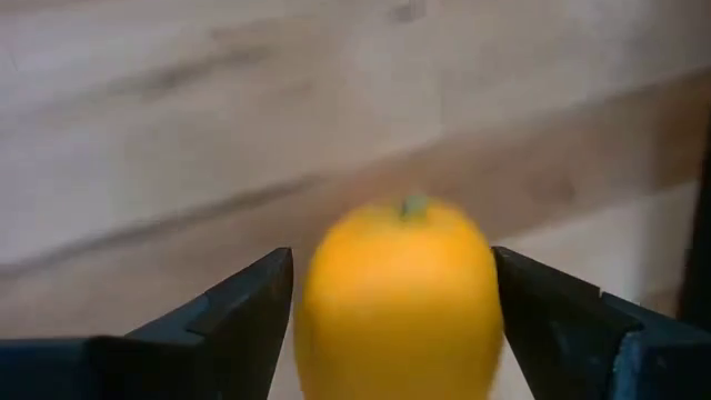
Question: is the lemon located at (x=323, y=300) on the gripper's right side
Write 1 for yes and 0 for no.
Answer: 0

